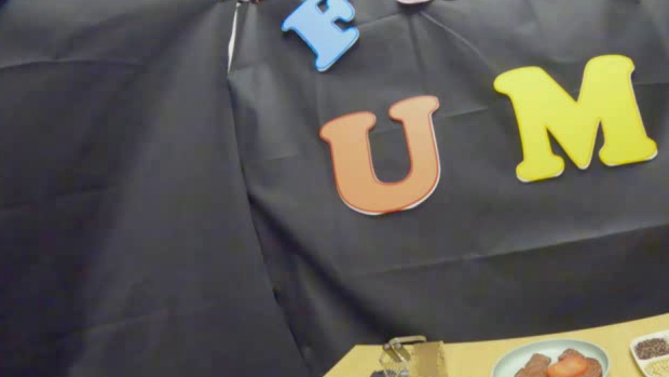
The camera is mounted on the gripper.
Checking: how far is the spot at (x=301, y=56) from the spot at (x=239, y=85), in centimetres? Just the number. 21.4
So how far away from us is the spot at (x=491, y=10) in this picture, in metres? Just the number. 0.736
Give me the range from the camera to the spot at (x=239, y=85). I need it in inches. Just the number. 40.1
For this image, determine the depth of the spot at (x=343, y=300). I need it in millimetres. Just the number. 932
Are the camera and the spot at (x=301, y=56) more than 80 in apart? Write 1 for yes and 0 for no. 0
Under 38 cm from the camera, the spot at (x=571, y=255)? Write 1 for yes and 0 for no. 0
